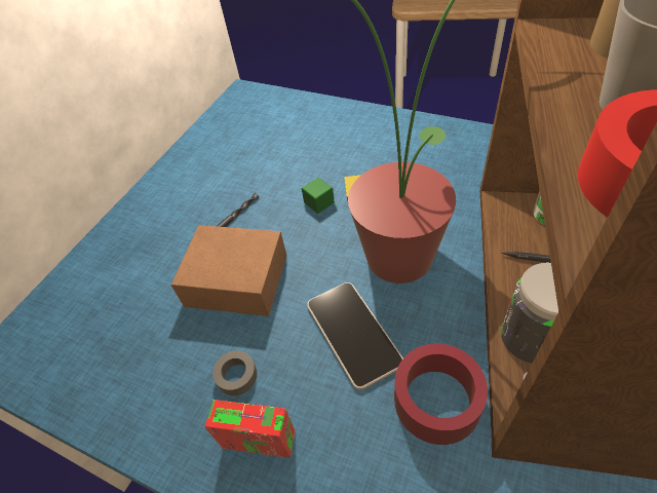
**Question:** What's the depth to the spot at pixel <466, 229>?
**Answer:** Approximately 752mm.

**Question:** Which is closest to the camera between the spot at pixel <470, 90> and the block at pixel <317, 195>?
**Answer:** The block at pixel <317, 195> is closer to the camera.

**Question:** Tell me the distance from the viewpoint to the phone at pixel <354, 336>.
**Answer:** Around 642mm.

